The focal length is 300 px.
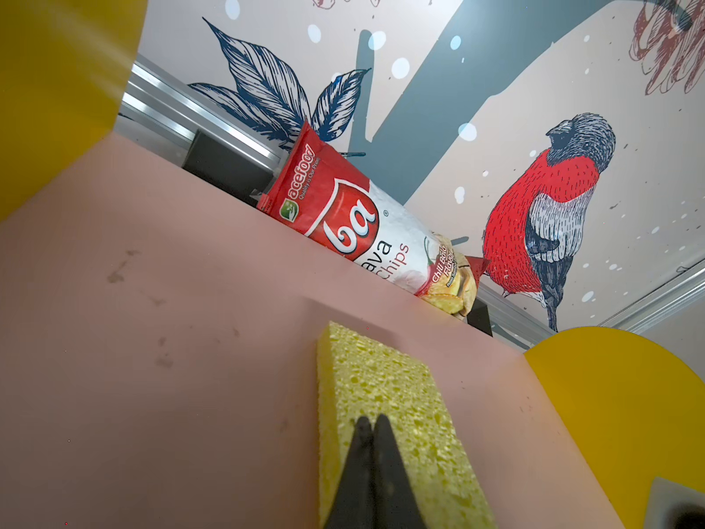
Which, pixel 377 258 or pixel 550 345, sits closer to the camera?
pixel 377 258

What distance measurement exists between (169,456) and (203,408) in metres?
0.02

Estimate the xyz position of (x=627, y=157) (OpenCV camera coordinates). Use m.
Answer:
(0.370, -0.135, 0.373)

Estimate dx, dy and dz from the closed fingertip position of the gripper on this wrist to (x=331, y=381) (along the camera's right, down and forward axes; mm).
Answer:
(-15, 2, 47)

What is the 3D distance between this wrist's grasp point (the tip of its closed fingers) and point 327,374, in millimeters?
55

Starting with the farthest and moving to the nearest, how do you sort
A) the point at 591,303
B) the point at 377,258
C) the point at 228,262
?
the point at 591,303 → the point at 377,258 → the point at 228,262

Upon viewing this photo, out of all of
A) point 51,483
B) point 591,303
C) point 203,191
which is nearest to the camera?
point 51,483

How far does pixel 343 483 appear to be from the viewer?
0.225 ft

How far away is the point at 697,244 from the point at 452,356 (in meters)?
0.59

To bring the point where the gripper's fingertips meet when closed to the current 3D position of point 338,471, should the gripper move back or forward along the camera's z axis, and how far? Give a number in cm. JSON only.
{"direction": "forward", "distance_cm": 1.9}

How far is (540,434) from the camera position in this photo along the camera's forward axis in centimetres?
29.0

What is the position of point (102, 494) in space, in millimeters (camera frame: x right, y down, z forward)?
(-69, 59, 88)

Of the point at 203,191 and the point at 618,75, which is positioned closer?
the point at 203,191

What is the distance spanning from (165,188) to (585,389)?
0.46 m

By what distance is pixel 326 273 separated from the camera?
22.5 cm

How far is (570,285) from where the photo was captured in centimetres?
52.7

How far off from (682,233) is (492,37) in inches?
19.97

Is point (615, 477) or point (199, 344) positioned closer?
point (199, 344)

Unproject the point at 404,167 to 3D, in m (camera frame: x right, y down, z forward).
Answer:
(0.061, -0.106, 0.342)

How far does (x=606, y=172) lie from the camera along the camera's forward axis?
38.4cm

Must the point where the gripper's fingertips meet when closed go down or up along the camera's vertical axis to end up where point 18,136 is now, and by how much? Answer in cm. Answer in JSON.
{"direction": "up", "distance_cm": 8.7}

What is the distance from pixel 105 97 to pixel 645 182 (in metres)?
0.60

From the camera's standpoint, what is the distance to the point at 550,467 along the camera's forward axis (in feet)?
0.86

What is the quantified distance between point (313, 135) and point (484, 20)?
190mm

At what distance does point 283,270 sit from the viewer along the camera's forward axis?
0.19m

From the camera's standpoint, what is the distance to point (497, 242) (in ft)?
1.44

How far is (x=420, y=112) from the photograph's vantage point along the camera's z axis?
30.5 centimetres
